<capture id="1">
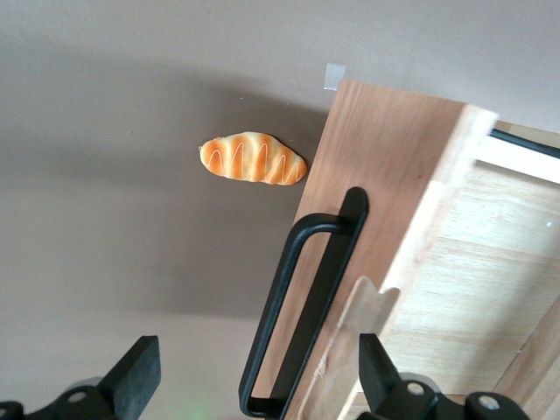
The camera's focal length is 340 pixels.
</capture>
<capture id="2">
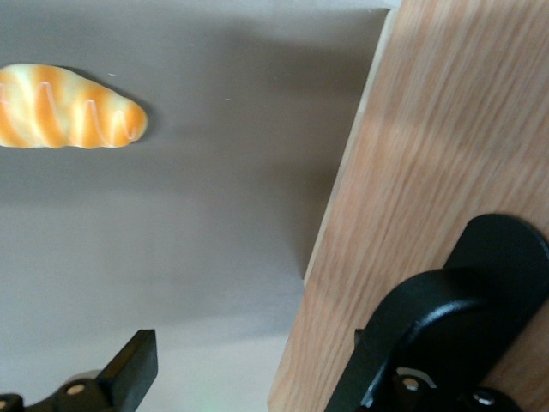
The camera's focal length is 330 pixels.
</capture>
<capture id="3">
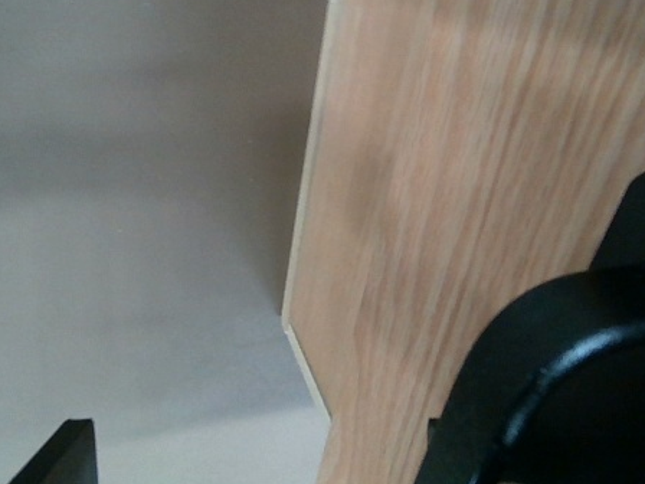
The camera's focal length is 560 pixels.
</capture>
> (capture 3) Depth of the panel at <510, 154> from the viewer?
15.0 centimeters
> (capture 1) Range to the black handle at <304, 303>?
24.6 centimeters
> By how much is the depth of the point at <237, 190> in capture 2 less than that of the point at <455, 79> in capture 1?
9.5 centimeters
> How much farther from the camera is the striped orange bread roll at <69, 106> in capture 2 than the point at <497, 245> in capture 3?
9.0 centimeters
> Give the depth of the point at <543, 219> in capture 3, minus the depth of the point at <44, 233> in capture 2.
-18.3 centimeters
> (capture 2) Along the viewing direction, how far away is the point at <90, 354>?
41.9 centimeters
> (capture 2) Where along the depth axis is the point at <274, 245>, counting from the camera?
41.2 centimeters
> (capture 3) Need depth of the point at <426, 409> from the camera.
18.5 centimeters
